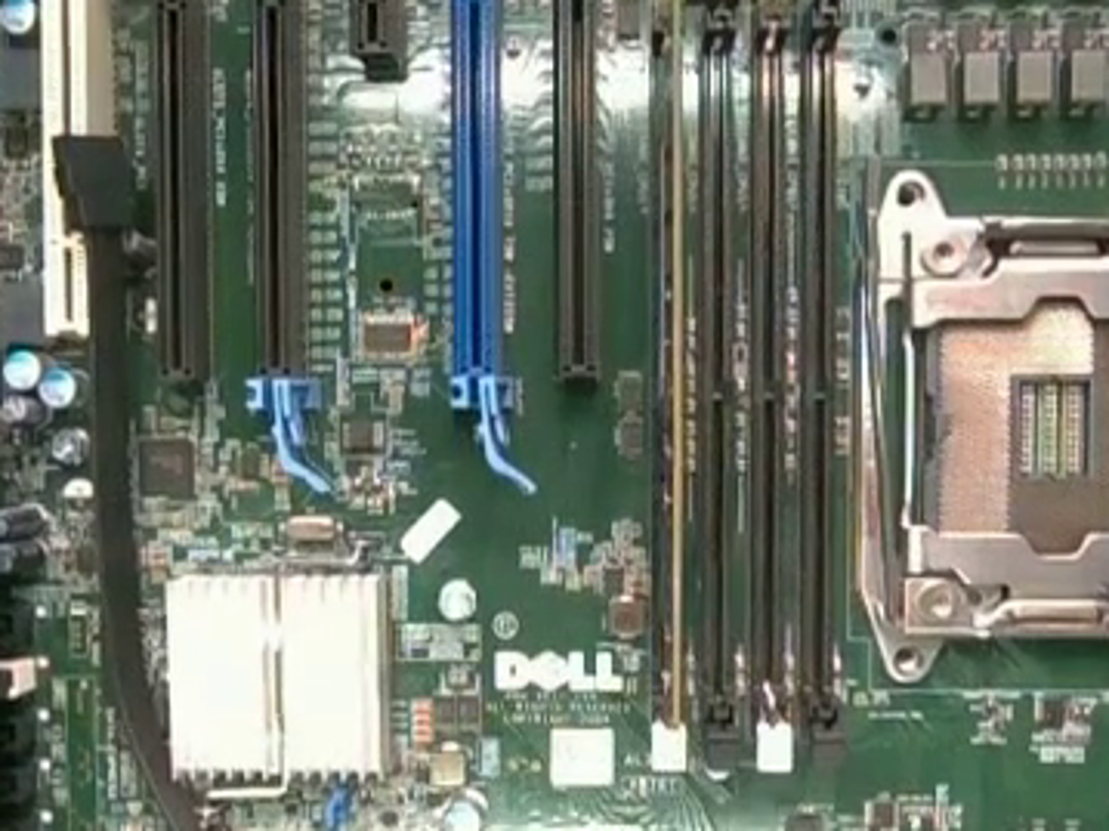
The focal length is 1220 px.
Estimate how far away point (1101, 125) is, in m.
0.244
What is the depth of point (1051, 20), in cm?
24.4
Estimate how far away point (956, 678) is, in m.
0.250
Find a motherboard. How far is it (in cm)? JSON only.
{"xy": [749, 403], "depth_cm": 24.8}
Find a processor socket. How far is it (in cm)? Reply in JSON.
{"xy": [1051, 480], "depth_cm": 24.5}
